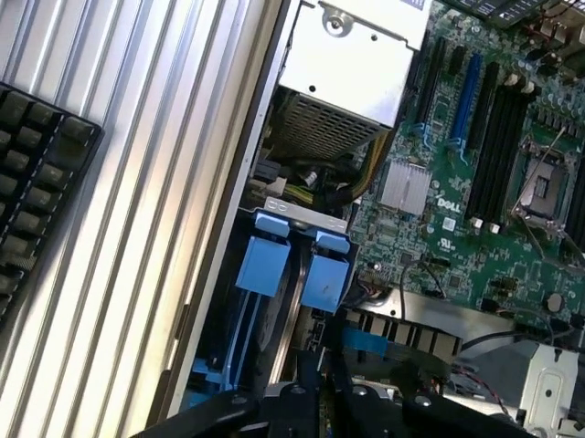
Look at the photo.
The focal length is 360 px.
**Camera-wise, the spot at (x=143, y=125) or the spot at (x=355, y=58), which is closer? Tell me briefly.**
Looks like the spot at (x=355, y=58).

**Please tell me the depth of the flat blue strip @ (x=370, y=340) as seen from the camera. Tell me briefly.**
Estimated at 248 mm.

**For the spot at (x=329, y=46) and the spot at (x=62, y=375), which is farther from the camera? Answer in a sentence.**
The spot at (x=62, y=375) is the more distant one.

**is the camera less than 600 mm away from the spot at (x=224, y=112)
Write 1 for yes and 0 for no.**
1

**Looking at this photo, what's the depth of the spot at (x=429, y=99)? Answer in a sentence.**
I'd estimate 337 mm.

**Is the spot at (x=68, y=414) in excess of 660 mm from the lens? Write 1 for yes and 0 for no.**
0

